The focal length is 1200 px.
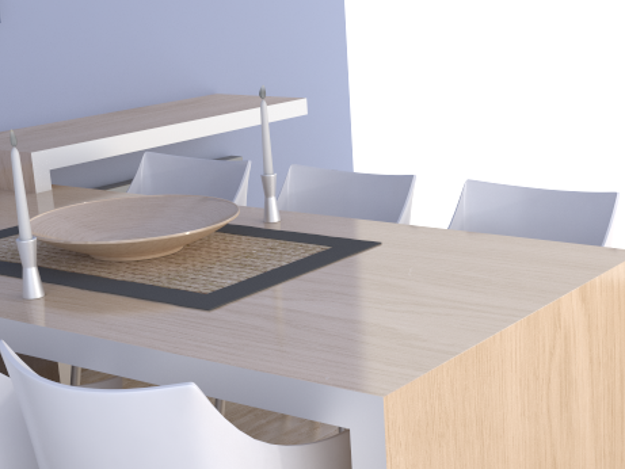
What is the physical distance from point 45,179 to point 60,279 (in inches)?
43.4

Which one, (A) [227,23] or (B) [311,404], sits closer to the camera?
(B) [311,404]

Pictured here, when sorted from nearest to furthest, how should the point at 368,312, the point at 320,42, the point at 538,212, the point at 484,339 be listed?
1. the point at 484,339
2. the point at 368,312
3. the point at 538,212
4. the point at 320,42

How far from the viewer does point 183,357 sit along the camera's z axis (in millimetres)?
2113

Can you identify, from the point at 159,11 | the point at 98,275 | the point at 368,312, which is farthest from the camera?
the point at 159,11

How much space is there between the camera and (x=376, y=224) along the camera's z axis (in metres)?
3.02

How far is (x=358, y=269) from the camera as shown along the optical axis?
8.55 ft

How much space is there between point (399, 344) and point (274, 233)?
0.93m

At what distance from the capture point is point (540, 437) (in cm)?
230

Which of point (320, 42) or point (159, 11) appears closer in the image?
point (159, 11)

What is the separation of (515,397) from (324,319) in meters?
0.39

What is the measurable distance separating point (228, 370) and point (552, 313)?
2.14ft

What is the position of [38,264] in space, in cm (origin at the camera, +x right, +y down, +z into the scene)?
(-62, 7, 280)

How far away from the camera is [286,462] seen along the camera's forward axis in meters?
1.94

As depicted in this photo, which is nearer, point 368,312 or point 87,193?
point 368,312

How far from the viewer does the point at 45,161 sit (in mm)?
3689

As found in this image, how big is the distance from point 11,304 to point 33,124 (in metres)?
1.83

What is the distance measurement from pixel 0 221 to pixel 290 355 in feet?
4.86

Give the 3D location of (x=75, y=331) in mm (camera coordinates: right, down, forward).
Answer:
(-441, 182, 2293)

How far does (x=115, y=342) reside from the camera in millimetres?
2215

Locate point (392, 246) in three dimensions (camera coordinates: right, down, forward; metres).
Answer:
(0.19, 0.03, 2.79)

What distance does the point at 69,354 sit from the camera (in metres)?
2.31

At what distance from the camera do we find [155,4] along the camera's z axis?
15.1 feet
